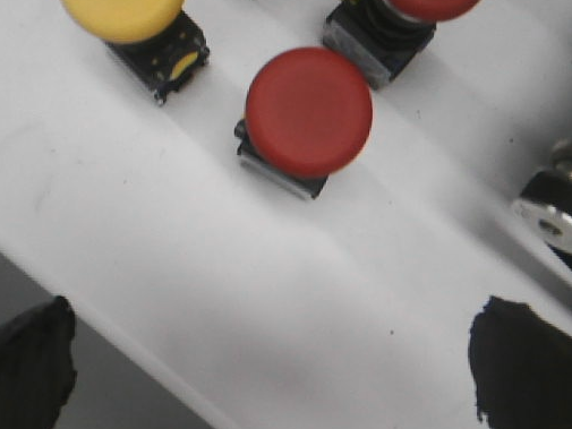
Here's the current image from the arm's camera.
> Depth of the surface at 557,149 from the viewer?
around 18.4 cm
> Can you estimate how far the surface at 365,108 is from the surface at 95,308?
around 13.5 cm
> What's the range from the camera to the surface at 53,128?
around 22.7 cm
